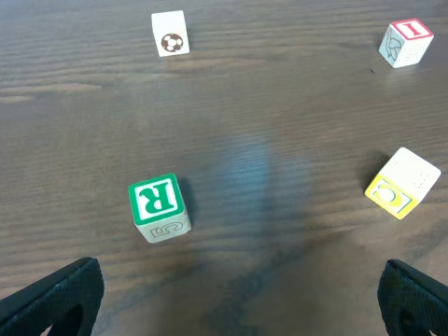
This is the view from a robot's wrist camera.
### What lateral correction lines the TCP up with the yellow-sided block @ 395,200?
A. 10.4 cm to the left
B. 10.4 cm to the right
B

### Under 40 cm from my fingertips to the cube @ 409,35?
A. Yes
B. No
A

### How far must you still advance to be level with the yellow-sided block @ 395,200?
A. 9.8 cm
B. 4.8 cm
A

